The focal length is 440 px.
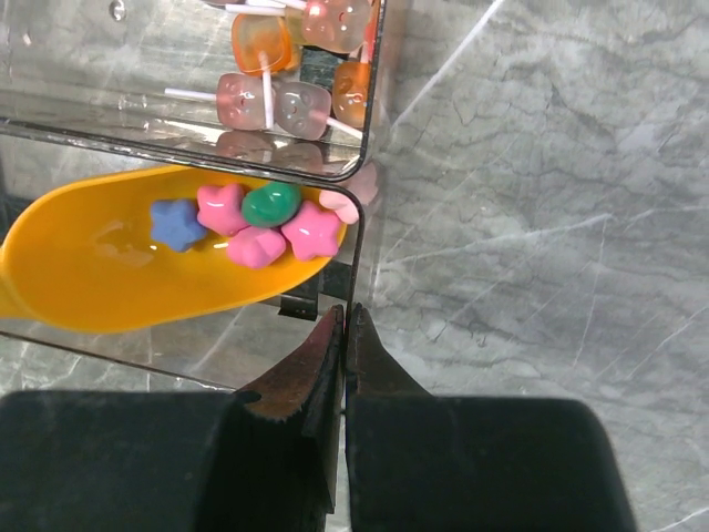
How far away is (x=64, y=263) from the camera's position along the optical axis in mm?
159

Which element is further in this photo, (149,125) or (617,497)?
(149,125)

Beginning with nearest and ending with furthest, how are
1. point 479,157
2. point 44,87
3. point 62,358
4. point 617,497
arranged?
point 617,497 → point 479,157 → point 44,87 → point 62,358

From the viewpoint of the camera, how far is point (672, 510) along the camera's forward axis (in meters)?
0.209

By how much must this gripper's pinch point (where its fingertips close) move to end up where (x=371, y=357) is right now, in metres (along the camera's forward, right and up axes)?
(-0.052, 0.007, -0.002)

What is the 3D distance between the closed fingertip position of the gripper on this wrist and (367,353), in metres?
0.049

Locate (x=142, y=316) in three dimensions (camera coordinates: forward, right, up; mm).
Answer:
(172, -88, -21)

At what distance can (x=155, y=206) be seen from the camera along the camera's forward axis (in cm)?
17.4

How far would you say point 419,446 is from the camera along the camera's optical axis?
3.1 cm

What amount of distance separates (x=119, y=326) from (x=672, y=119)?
0.707 feet

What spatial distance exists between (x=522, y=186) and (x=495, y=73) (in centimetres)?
4.3

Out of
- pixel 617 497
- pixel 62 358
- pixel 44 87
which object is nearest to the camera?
pixel 617 497

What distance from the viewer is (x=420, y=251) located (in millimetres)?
184

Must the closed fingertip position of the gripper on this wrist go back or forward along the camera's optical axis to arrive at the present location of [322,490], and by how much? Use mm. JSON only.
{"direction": "back", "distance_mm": 79}

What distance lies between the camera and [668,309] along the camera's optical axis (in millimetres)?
175

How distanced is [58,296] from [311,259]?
9.2 centimetres

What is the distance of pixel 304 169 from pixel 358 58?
0.142 ft

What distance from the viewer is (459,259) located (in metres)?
0.183

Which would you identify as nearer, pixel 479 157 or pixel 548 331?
pixel 479 157

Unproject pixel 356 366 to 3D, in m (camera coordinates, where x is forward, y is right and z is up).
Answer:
(0.092, -0.001, -0.022)

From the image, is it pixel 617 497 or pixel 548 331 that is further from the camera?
pixel 548 331

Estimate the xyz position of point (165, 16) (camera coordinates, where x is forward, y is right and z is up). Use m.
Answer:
(0.167, -0.076, 0.096)

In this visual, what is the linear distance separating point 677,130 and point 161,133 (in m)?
0.199

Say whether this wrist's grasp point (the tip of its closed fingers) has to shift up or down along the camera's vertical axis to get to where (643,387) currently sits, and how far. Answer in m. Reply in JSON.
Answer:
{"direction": "down", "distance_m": 0.035}

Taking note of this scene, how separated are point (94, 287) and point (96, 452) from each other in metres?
0.159

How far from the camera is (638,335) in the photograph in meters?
0.180

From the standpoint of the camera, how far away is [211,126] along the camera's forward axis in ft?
0.589
